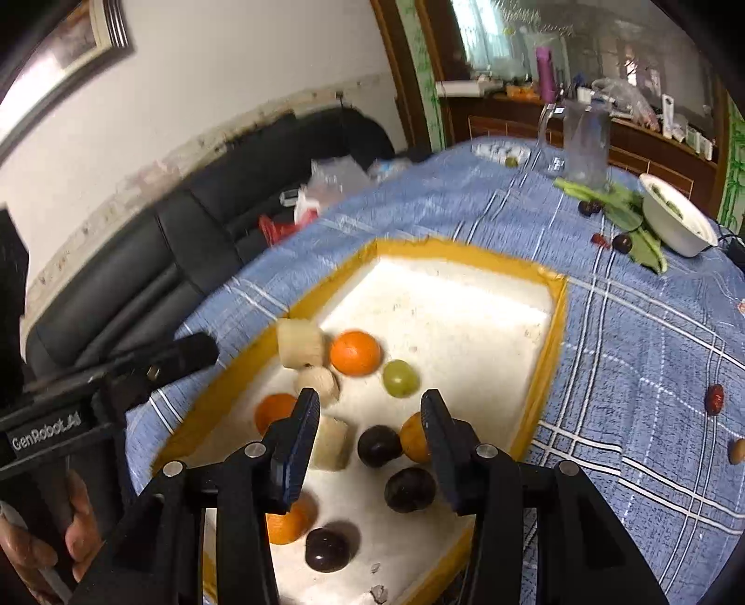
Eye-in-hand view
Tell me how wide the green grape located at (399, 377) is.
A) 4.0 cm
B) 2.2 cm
B)
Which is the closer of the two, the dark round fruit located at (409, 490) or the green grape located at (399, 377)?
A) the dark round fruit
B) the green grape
A)
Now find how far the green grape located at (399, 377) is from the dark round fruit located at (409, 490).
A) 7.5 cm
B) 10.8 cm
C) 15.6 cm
A)
